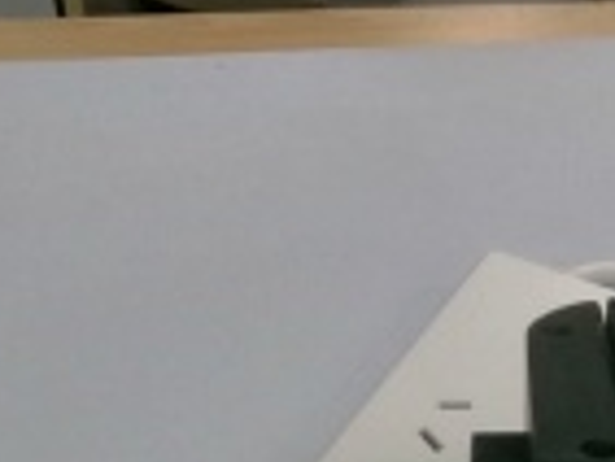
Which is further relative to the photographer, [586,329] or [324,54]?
[324,54]

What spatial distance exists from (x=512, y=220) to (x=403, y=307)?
0.225 feet

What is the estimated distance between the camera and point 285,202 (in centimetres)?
36.0

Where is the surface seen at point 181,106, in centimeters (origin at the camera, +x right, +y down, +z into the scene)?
(-5.0, -5.1, 42.0)

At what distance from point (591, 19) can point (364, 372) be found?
1.167ft

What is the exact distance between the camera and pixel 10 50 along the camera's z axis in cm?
50.4

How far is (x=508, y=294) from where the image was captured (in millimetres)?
275

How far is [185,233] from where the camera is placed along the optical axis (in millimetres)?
344

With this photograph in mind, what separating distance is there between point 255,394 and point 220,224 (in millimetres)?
89

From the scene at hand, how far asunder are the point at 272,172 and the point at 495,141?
0.316ft

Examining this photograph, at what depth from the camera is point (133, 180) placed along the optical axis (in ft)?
1.220

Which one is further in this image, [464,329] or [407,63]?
[407,63]

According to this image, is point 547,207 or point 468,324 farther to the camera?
point 547,207

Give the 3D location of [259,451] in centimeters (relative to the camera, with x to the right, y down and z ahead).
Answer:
(-1.2, 5.9, 25.8)

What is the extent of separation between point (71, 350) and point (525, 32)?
0.344 meters

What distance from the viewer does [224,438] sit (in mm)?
262

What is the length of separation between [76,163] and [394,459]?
0.675ft

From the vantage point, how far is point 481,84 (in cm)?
44.7

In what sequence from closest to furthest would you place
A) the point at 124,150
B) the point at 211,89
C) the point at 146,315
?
the point at 146,315 → the point at 124,150 → the point at 211,89

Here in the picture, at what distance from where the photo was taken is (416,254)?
0.332 m

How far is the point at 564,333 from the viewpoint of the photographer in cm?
9.9

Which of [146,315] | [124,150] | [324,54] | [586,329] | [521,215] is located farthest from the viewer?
[324,54]

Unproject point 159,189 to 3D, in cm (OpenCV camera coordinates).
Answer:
(-5.2, -1.4, 36.7)
